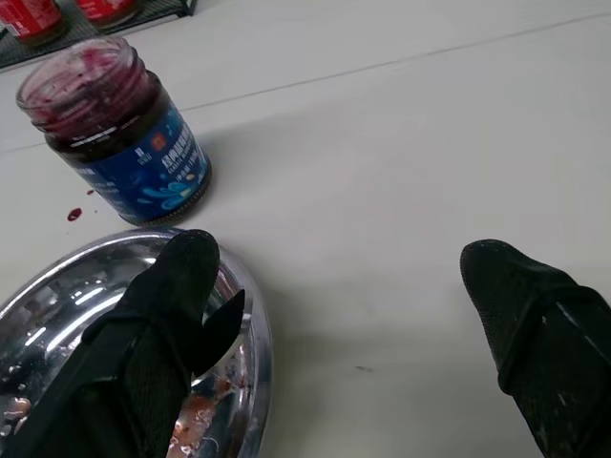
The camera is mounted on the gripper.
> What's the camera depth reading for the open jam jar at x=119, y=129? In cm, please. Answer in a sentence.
From the viewpoint of this photo, the open jam jar at x=119, y=129 is 16.3 centimeters away.
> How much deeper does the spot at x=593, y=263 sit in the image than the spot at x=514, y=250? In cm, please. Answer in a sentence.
From the camera, the spot at x=593, y=263 is more distant than the spot at x=514, y=250 by 4.7 centimeters.
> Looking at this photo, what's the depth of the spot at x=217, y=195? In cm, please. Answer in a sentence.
In this image, the depth of the spot at x=217, y=195 is roughly 20.9 centimeters.
